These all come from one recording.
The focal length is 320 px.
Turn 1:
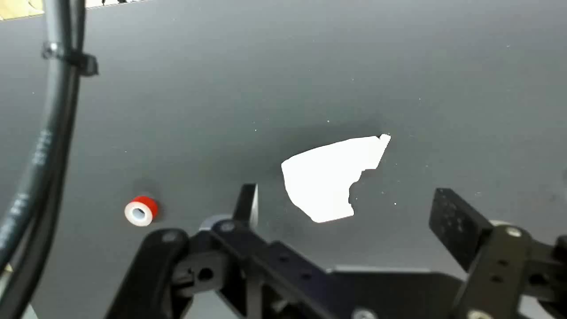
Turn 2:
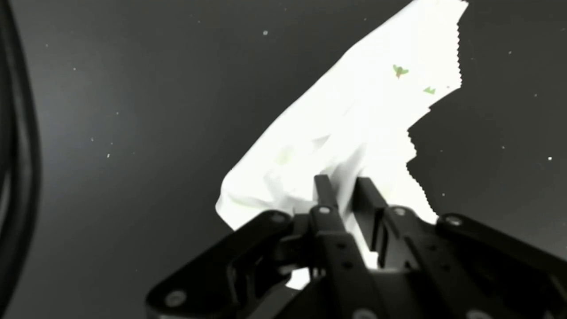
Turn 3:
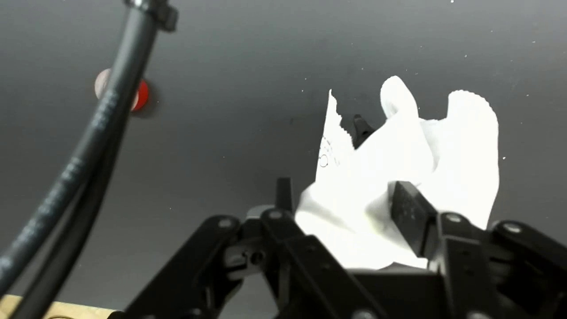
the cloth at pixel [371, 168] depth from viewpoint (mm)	161
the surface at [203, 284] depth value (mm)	91
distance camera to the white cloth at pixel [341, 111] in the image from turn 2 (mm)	176
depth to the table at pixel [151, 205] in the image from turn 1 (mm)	606
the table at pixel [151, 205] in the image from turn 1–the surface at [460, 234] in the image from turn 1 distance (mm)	573
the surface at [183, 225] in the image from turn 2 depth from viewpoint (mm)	221
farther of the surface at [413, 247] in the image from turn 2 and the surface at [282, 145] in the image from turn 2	surface at [282, 145] in the image from turn 2
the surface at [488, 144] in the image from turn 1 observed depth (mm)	530
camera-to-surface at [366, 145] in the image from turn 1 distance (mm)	543
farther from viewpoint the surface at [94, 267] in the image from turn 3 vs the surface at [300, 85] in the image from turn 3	surface at [94, 267] in the image from turn 3
